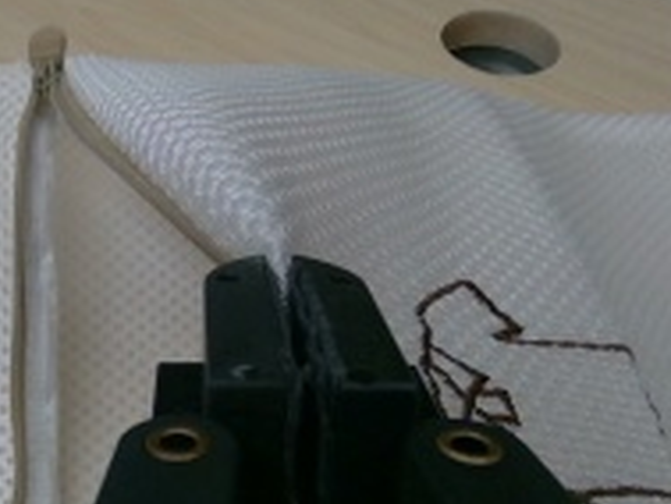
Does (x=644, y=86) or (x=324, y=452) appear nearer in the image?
(x=324, y=452)

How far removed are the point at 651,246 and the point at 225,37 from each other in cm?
18.7

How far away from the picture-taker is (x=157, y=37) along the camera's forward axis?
13.04 inches

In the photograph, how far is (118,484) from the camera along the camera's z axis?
6.2cm

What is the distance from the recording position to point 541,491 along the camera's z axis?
0.07 metres

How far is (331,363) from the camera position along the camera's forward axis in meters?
0.08

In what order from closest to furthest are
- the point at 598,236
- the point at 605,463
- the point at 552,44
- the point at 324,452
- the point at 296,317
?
the point at 324,452
the point at 296,317
the point at 605,463
the point at 598,236
the point at 552,44

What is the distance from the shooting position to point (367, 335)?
3.34 inches

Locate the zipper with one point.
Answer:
[40, 246]

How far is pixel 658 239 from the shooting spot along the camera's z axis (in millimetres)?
270

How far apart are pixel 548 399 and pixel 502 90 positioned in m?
0.16

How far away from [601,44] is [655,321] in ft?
0.50

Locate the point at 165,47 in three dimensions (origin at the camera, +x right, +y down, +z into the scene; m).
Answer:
(-0.074, -0.088, 0.326)

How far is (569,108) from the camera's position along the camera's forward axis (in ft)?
1.05

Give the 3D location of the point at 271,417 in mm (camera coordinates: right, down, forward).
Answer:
(-6, 16, 76)

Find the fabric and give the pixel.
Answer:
(197, 175)

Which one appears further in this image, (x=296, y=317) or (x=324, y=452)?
(x=296, y=317)

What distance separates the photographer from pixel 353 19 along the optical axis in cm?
35.0

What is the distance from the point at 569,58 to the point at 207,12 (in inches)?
6.14
